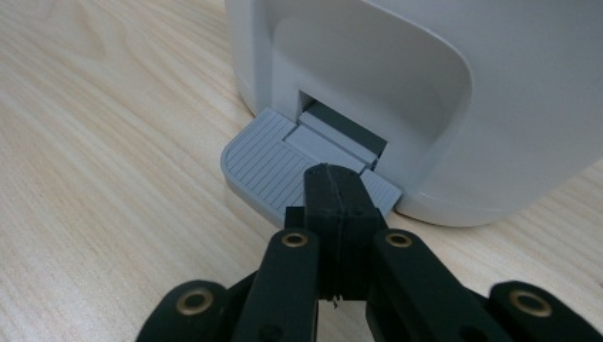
<question>What depth would a depth sensor at the camera report for the spot at [293, 191]? No need to be exact. Don't use digits.</question>
<answer>twelve centimetres</answer>
<question>Find the grey foot pedal and give the pixel.</question>
<answer>[262, 163]</answer>
